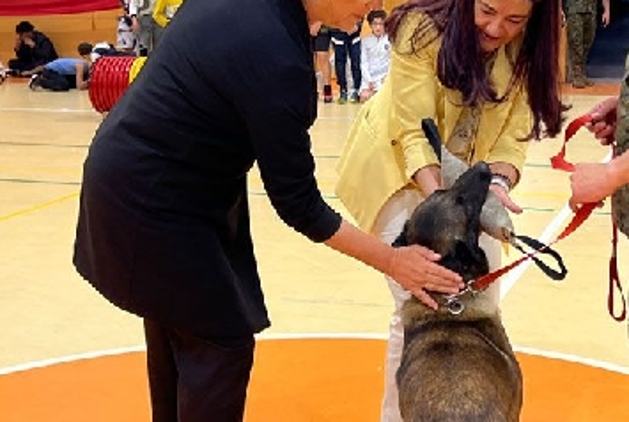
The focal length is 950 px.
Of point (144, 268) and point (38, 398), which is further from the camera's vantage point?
point (38, 398)

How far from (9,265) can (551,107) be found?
11.9ft

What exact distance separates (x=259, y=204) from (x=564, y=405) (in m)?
3.55

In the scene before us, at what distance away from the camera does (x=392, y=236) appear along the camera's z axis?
2.83m

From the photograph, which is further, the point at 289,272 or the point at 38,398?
the point at 289,272

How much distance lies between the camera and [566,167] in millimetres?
2558

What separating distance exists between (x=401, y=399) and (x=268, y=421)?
3.54 ft

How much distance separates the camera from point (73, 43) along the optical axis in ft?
49.9

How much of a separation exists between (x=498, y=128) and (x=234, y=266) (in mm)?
894

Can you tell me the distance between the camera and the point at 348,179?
2.90 m

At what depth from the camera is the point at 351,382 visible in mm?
3763

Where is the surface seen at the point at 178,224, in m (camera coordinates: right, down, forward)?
(-0.34, 0.03, 2.37)

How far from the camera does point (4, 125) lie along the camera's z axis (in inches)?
413

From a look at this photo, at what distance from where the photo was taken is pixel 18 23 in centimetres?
1515

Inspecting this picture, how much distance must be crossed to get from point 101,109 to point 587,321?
732 cm

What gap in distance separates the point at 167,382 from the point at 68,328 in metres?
1.74

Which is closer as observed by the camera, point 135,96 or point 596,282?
point 135,96

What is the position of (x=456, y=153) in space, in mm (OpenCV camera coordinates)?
(425, -173, 2842)

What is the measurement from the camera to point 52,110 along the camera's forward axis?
1155 centimetres

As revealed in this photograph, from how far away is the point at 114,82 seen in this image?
33.1 feet

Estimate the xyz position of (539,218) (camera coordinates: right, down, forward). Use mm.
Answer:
(1448, 49, 6134)

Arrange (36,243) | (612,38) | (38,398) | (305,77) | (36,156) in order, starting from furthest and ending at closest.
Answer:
(612,38)
(36,156)
(36,243)
(38,398)
(305,77)

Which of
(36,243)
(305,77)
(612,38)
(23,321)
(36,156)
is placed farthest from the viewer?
(612,38)
